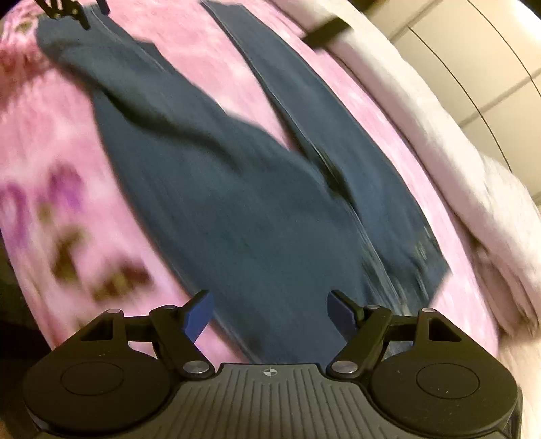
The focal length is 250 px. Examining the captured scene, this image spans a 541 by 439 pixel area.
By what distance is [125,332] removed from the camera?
66mm

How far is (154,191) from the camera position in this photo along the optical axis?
236 millimetres

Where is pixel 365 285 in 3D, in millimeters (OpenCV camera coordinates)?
(135, 82, 308)

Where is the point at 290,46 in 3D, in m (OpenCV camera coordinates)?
(0.065, -0.452, 0.515)

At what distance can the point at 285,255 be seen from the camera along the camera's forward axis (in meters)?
0.272

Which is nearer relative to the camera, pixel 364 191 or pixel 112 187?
pixel 112 187

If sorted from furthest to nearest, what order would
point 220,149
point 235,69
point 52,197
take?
point 235,69 → point 220,149 → point 52,197

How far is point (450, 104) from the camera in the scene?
1.202m

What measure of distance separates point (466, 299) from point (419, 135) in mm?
483

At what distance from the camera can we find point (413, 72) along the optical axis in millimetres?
701

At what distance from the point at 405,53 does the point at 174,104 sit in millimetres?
1806

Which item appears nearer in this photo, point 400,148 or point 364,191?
point 364,191

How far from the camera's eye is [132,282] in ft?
0.649

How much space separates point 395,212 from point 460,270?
1.169ft

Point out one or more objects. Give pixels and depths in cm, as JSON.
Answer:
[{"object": "pale quilted cover", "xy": [456, 162], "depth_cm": 53.7}, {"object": "pink floral blanket", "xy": [61, 176], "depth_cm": 19.0}]

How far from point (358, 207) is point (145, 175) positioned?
0.289 m

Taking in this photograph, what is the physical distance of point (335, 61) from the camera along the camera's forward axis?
617 millimetres

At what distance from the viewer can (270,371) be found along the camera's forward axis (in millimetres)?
54
